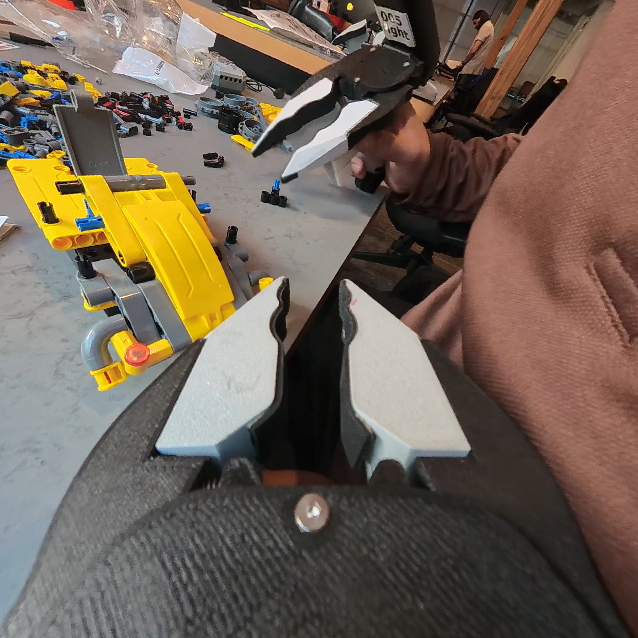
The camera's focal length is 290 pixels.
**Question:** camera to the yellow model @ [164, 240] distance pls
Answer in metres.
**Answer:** approximately 0.116 metres

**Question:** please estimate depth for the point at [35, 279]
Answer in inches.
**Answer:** approximately 5.6 inches

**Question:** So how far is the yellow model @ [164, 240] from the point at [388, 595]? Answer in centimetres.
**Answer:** approximately 12.5 centimetres

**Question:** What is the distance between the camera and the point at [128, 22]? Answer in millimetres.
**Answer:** approximately 399 millimetres

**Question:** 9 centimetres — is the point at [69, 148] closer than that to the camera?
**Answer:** no

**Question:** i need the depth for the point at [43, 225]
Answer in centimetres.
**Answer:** approximately 12.4 centimetres

